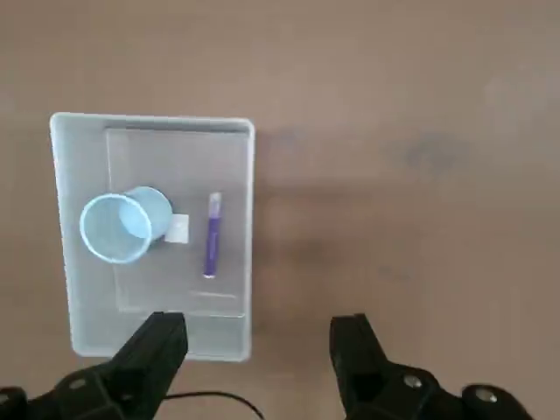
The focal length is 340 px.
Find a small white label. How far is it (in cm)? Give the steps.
Pixel: (178, 232)
Edge pixels: (176, 214), (176, 242)
Apparent span = 242 - 214 = 28 px
True span ≈ 4.4 cm
Distance = focal length * true span / apparent span = 340 * 4.4 / 28 = 53.4 cm
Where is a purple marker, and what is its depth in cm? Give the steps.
Pixel: (214, 212)
Edge pixels: (209, 278), (216, 192)
Apparent span = sqrt((216 - 209)^2 + (278 - 192)^2) = 86 px
True span ≈ 13.7 cm
Distance = focal length * true span / apparent span = 340 * 13.7 / 86 = 54.2 cm
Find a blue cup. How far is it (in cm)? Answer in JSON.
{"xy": [121, 225], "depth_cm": 51.9}
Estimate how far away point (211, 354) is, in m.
0.461
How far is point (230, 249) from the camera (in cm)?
52.9
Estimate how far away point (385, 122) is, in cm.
49.1
